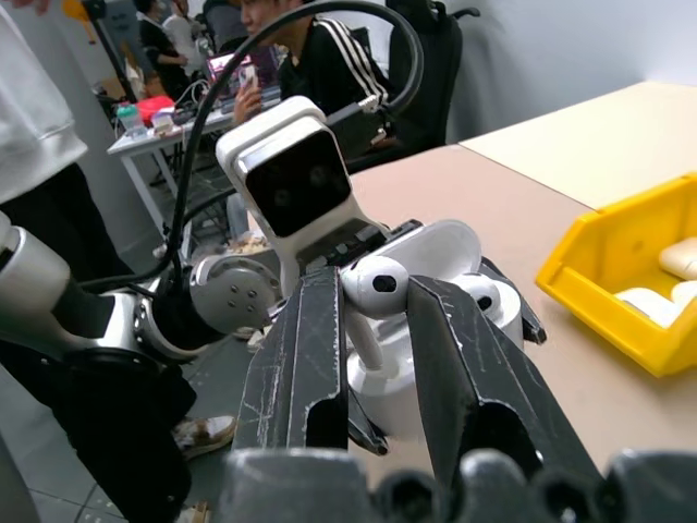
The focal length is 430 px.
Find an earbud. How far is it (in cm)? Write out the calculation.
Position in the image: (376, 282)
Edges: (375, 256), (375, 318)
Apparent size = 318 - 256 = 62 px
True size: about 1.5 cm
Distance = focal length * true size / apparent size = 430 * 1.5 / 62 = 10.4 cm
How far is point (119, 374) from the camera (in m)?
0.314
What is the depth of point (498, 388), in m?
0.062
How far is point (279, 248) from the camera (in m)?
0.205
